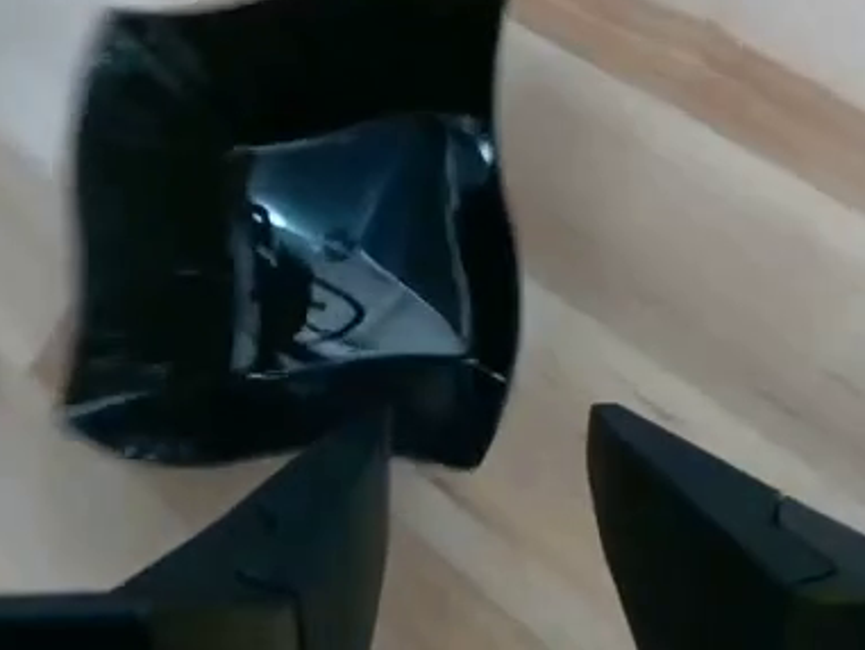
Q: how far are the fingertips from the plate at (x=291, y=271)? Report lengths in mm.

66 mm.

